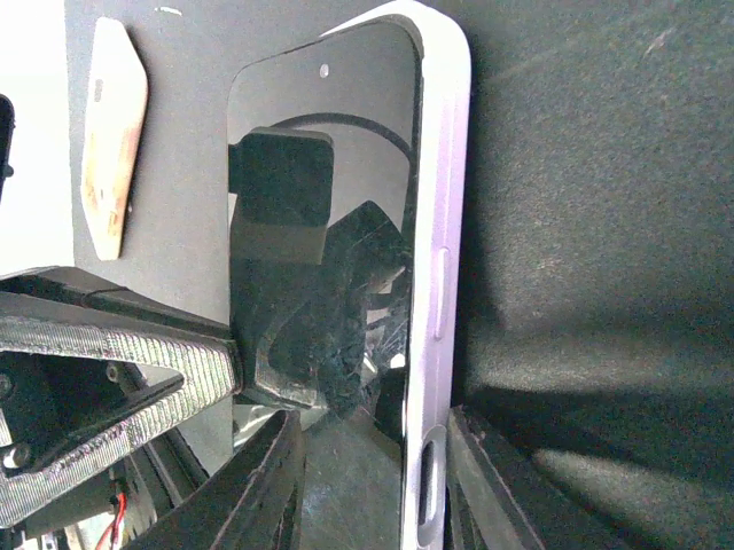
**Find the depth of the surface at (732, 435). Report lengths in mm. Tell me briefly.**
Close to 61 mm.

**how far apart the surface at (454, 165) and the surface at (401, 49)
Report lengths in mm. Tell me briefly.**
Around 24 mm.

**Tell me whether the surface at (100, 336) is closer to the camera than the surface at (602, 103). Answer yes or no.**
No.

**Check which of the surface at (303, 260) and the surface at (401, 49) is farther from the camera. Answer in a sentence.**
The surface at (303, 260) is more distant.

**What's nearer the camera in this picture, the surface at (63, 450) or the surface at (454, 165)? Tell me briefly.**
Should be the surface at (454, 165).

